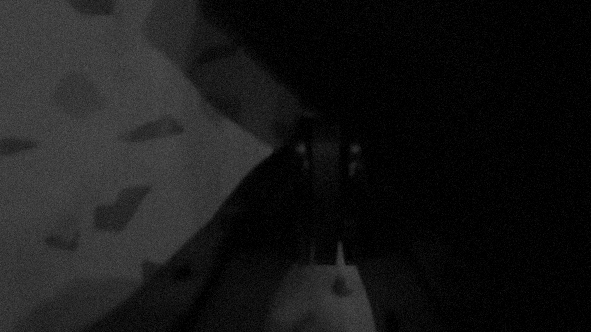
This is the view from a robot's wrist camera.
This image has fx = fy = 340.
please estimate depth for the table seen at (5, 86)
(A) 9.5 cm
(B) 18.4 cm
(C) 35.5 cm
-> A
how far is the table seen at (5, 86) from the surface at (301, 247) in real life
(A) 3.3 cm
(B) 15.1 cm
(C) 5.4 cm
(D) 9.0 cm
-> D
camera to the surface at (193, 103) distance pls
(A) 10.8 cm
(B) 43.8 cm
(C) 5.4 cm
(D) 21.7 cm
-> A
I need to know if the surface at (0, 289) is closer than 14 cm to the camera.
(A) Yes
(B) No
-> A
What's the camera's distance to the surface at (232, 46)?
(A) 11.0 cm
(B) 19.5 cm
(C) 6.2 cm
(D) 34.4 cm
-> A
